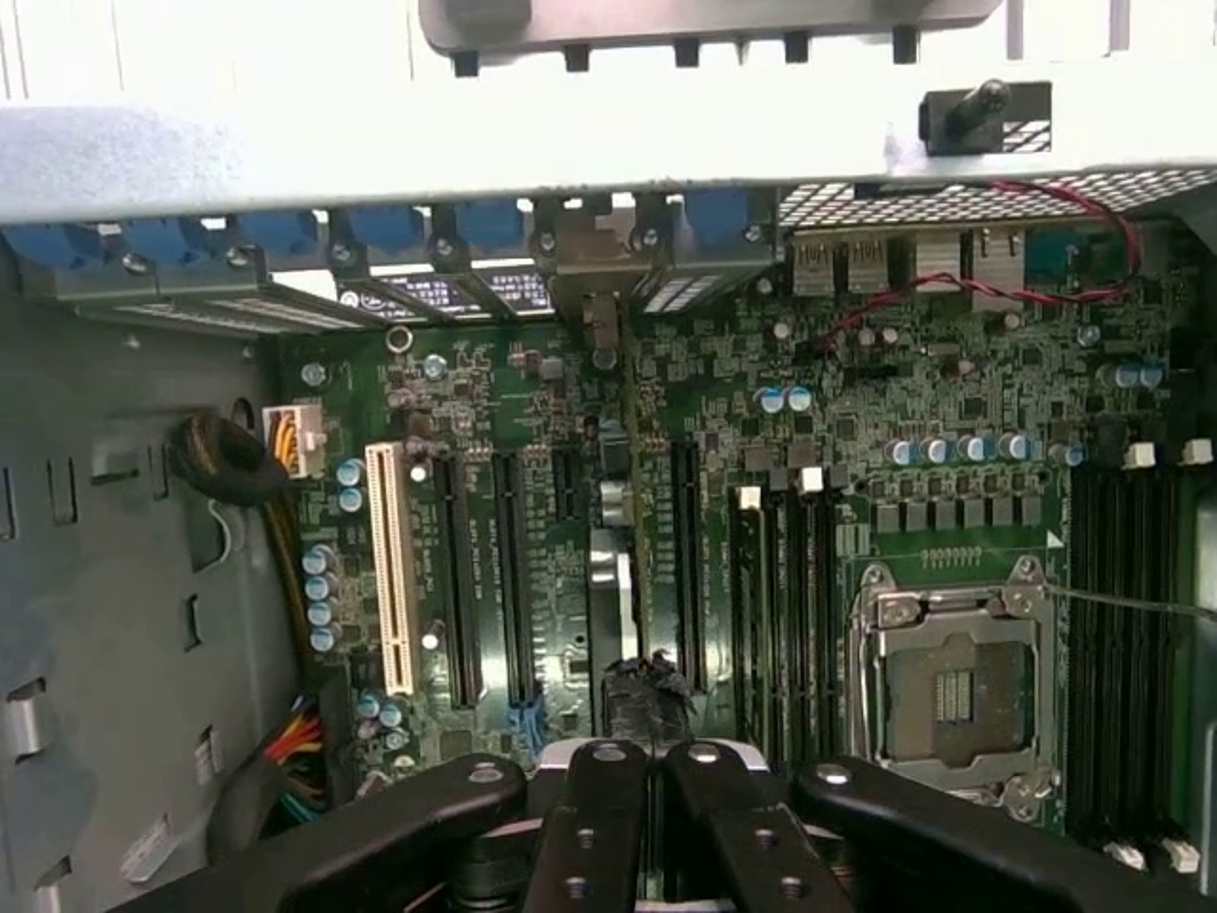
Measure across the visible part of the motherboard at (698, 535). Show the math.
Real span ≈ 31.0 cm
Endpoints: (304, 542), (1175, 528)
Span in the image = √((1175 − 304)² + (542 − 528)²) = 871 px
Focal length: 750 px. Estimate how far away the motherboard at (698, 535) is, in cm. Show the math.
Distance = focal length × real span / span in the image = 750 × 31.0 / 871 = 26.7 cm
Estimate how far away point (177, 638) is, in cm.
19.8
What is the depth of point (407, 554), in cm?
25.6
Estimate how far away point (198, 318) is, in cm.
18.8
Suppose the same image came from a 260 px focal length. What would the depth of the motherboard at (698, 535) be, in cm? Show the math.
Distance = focal length × real span / span in the image = 260 × 31.0 / 871 = 9.3 cm
